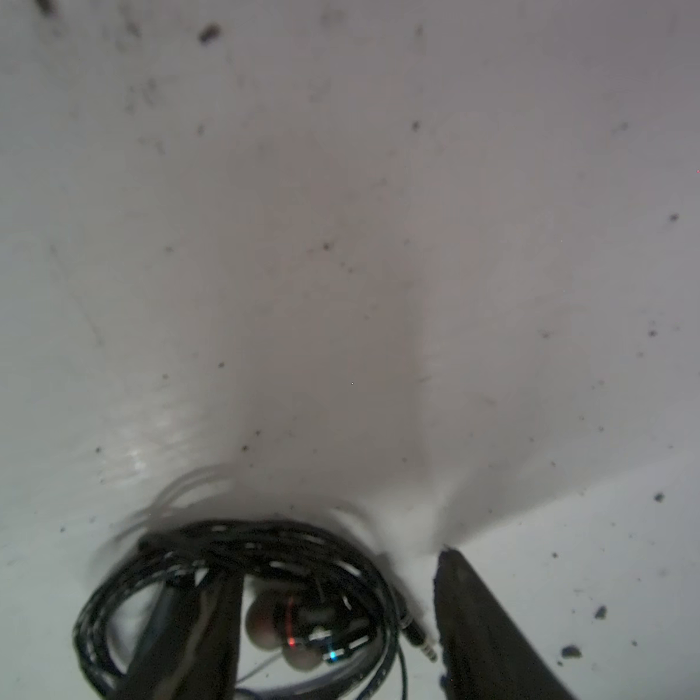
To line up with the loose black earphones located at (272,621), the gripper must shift left.
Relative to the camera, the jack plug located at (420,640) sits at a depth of 11.3 centimetres.
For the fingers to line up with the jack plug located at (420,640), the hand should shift 2.5 centimetres right.
